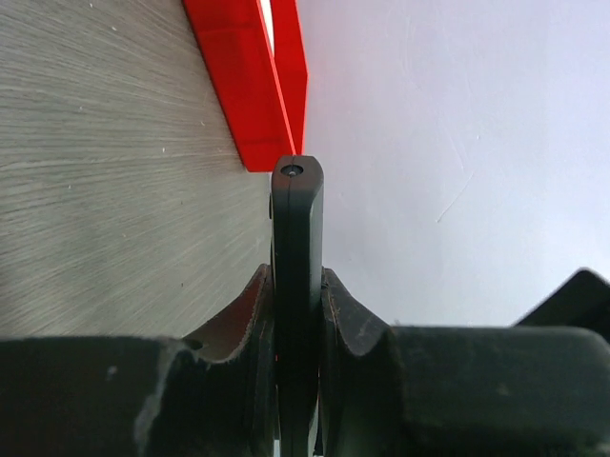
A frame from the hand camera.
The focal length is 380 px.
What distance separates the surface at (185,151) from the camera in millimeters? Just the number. 345
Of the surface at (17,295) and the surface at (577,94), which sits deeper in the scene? surface at (577,94)
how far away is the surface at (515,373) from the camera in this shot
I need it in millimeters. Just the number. 32
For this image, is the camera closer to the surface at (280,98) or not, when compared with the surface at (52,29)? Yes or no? No
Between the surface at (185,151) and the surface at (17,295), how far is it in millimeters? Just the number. 206
